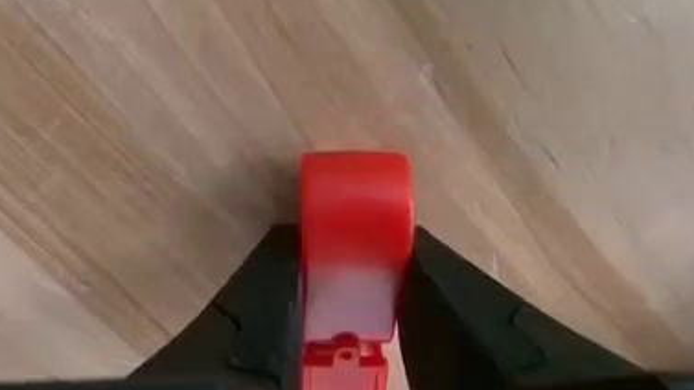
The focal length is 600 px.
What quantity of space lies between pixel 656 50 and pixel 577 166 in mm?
26

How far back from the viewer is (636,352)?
15.3 cm

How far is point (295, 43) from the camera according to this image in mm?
101

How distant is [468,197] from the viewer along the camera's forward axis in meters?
0.123

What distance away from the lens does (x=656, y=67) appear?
0.114 m

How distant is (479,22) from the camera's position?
104mm

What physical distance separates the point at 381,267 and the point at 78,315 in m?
0.069

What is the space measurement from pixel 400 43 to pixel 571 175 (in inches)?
1.84

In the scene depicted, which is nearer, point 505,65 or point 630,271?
point 505,65

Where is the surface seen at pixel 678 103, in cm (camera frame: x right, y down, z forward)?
(6.4, -1.8, 11.9)

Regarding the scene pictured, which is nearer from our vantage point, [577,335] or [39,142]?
[577,335]

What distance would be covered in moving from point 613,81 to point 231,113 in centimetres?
7.1

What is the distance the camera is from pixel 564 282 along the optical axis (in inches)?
5.43

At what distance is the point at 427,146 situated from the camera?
115 mm

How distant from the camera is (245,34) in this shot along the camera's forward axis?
0.098m

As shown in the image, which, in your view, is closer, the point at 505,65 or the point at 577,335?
the point at 577,335

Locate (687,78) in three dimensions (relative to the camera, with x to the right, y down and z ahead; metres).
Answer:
(0.064, -0.022, 0.117)
